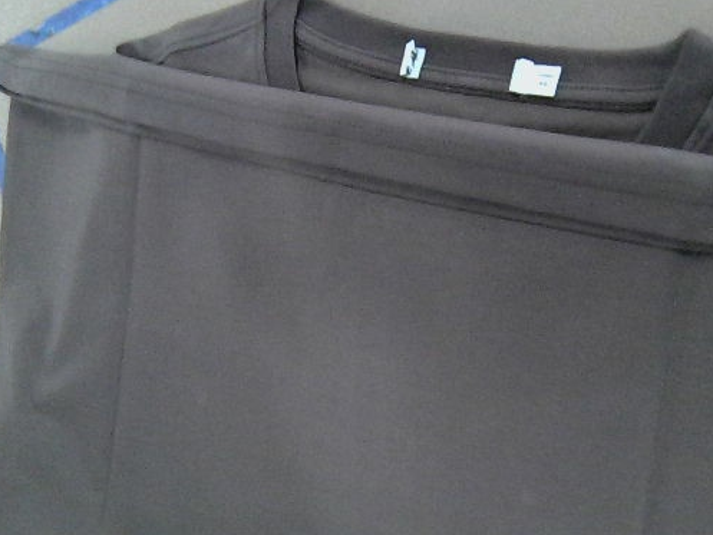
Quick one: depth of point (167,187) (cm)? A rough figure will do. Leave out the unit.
35
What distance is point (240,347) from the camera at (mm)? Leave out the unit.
332
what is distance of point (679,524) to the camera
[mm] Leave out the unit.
261
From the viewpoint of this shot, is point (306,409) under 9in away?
no
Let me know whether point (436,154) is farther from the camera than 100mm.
yes
